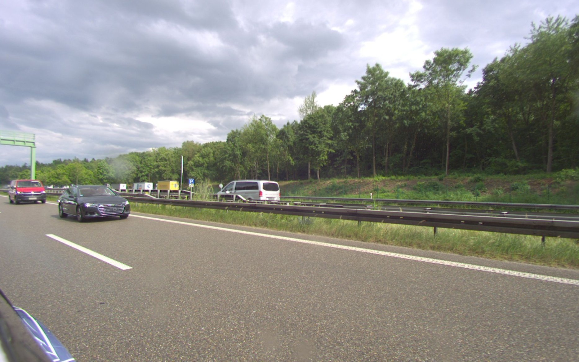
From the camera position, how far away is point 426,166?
49952 mm

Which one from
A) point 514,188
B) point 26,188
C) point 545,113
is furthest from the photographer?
point 545,113

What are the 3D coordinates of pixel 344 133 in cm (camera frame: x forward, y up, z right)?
(5100, 755, 910)

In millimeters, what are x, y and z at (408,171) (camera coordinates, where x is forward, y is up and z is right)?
(51288, 1571, 19752)

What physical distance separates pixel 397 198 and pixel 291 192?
20.3 metres

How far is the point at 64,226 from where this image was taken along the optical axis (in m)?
11.8

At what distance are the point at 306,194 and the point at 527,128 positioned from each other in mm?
39736

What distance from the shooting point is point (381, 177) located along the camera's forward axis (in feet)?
144

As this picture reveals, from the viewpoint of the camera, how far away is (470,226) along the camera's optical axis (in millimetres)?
6503

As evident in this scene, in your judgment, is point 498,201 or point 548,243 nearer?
point 548,243

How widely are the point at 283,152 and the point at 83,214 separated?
63.7 meters

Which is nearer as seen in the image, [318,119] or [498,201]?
[498,201]

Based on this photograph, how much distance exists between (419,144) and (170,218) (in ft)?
180

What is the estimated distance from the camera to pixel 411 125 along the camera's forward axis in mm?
46860

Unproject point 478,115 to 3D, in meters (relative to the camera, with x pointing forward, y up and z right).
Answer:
(43.04, 8.86, 26.29)

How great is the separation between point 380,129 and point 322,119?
19.0m

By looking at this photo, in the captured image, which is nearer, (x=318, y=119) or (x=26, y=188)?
(x=26, y=188)

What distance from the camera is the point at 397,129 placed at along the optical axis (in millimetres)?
58858

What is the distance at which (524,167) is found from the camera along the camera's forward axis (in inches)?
1576

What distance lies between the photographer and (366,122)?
48.9 m

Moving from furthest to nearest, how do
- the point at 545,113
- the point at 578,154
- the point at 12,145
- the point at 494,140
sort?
1. the point at 494,140
2. the point at 12,145
3. the point at 545,113
4. the point at 578,154

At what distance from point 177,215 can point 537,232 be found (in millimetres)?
12408

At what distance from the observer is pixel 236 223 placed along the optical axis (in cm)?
1093
